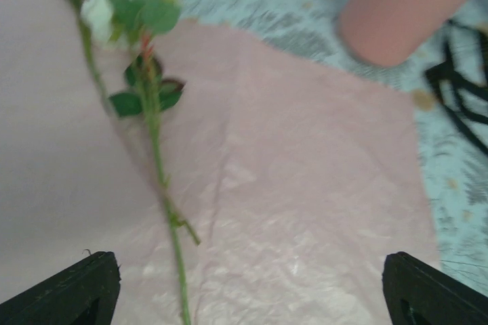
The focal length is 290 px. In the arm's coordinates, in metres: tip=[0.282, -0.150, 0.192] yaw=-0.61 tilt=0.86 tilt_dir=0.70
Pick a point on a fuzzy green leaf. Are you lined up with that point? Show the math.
Fuzzy green leaf: at (126, 101)
Spot straight below the gripper: (192, 276)
Offset right in the image ~ -0.078 m
Offset up in the image ~ 0.165 m
Image right, in the arm's axes = (cos(yaw), sin(yaw)) = (cos(-0.61), sin(-0.61)) = (0.820, -0.573)
Image up, in the arm's axes = (-sin(yaw), cos(yaw)) = (0.573, 0.820)
Move = offset right * image right + offset up * image up = -0.078 * (0.820, -0.573) + 0.165 * (0.573, 0.820) = (0.031, 0.180) m
New position = tip + move = (0.282, -0.150) + (0.031, 0.180) = (0.313, 0.030) m
Distance to move = sqrt(0.031**2 + 0.180**2) = 0.183 m
Lined up (within 0.02 m)? 0.183 >= 0.02, so no
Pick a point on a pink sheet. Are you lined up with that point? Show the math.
Pink sheet: at (290, 152)
Spot straight below the gripper: (192, 276)
Offset right in the image ~ 0.103 m
Offset up in the image ~ 0.133 m
Image right, in the arm's axes = (cos(yaw), sin(yaw)) = (cos(-0.61), sin(-0.61)) = (0.820, -0.573)
Image up, in the arm's axes = (-sin(yaw), cos(yaw)) = (0.573, 0.820)
Move = offset right * image right + offset up * image up = 0.103 * (0.820, -0.573) + 0.133 * (0.573, 0.820) = (0.161, 0.050) m
New position = tip + move = (0.282, -0.150) + (0.161, 0.050) = (0.443, -0.100) m
Distance to move = sqrt(0.161**2 + 0.050**2) = 0.169 m
Lined up (within 0.02 m)? 0.169 >= 0.02, so no
